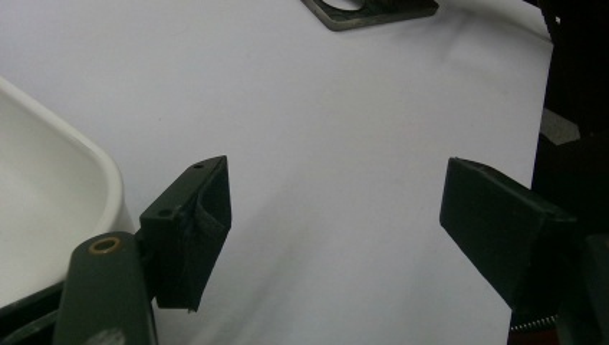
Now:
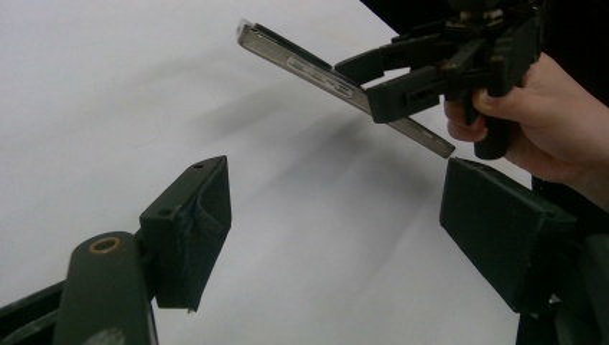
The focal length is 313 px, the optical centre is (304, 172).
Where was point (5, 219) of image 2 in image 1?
[96, 82]
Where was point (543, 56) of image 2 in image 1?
out of view
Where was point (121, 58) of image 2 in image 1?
out of view
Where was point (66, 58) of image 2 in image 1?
out of view
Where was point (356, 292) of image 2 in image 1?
[377, 114]
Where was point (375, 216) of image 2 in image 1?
[384, 66]
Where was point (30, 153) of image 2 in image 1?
[100, 46]
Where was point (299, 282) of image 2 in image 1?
[325, 109]
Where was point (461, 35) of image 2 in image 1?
out of view
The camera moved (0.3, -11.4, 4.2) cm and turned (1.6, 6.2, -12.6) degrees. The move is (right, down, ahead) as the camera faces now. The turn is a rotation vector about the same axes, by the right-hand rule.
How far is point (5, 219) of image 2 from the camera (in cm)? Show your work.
Match in image 1: (96, 82)
Lens distortion: small
Without the rotation = (96, 82) rotated by (-1.6, -6.2, 12.6) degrees = (72, 35)
Shift in y = 35 - 219 = -184 px
Pixels from centre = 35 - 172 = -137 px
Depth = (focal length * move down - pixels from centre * move ahead) / shift = (313 * (-11.4) - (-137) * 4.2) / (-184) = (-3568.2 - (-575.4)) / (-184) = -2992.8 / (-184) = 16.3 cm
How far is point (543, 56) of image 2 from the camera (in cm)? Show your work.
Match in image 1: out of view, so can't triangulate
Estimated depth ≈ 22.5 cm
